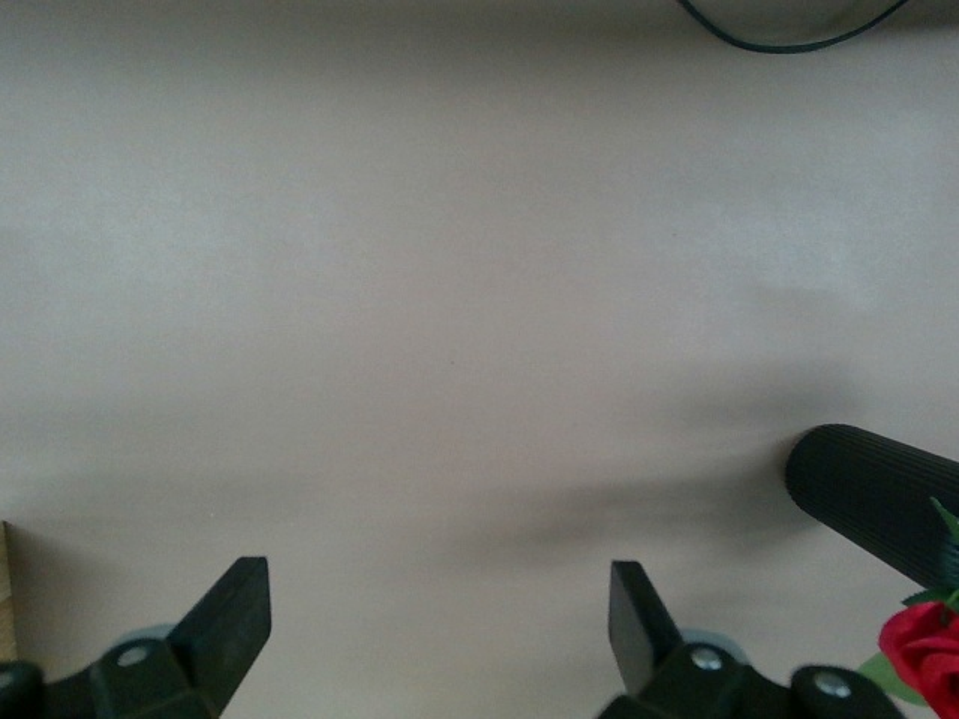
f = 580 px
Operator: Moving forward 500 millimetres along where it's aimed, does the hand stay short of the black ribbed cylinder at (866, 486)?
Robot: Nope
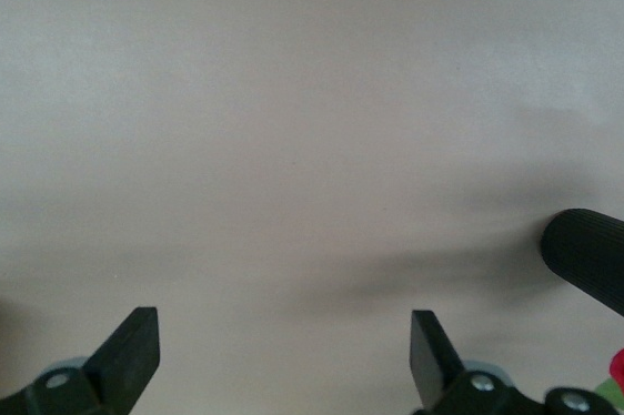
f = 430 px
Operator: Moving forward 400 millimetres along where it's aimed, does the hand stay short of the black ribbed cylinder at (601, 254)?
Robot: Nope
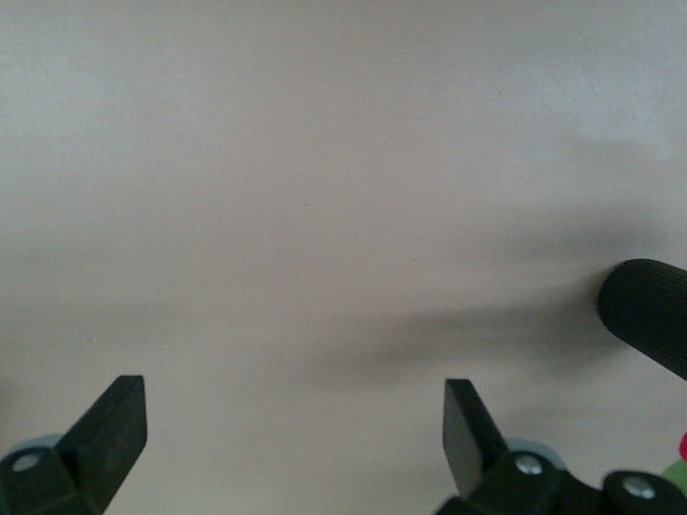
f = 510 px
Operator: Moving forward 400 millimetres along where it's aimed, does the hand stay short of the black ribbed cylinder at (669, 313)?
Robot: Nope
